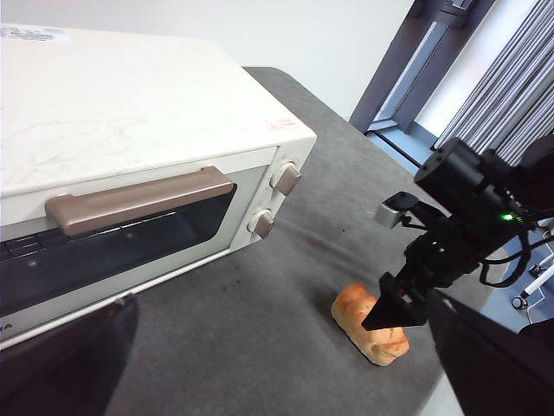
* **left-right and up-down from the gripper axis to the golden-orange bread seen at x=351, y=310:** 8 cm to the right, 23 cm down
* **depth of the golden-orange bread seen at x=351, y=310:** 50 cm
